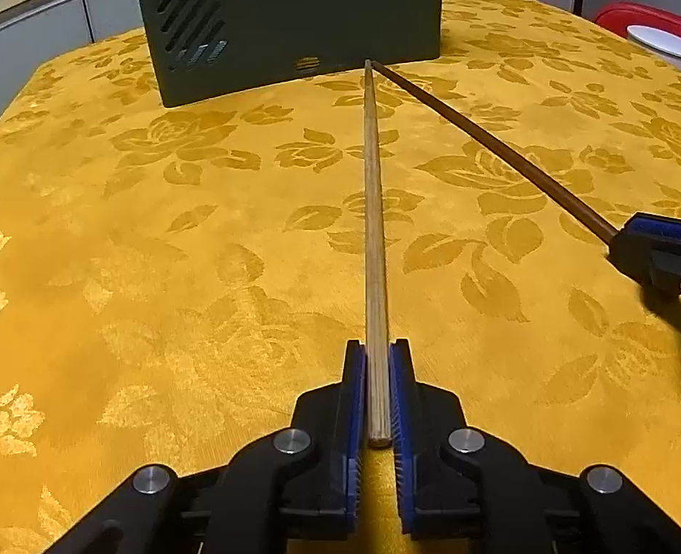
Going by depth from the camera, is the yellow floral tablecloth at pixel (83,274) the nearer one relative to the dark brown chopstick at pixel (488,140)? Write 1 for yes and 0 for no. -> 1
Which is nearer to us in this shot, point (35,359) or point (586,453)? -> Point (586,453).
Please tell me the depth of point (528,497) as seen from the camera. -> 6.3 cm.
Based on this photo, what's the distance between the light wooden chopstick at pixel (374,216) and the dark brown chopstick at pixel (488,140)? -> 8.8 cm.
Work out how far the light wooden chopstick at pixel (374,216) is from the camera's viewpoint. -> 17.8 cm.
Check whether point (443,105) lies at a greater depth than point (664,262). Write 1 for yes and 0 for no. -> 1
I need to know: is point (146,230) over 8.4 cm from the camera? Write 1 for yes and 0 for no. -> 1
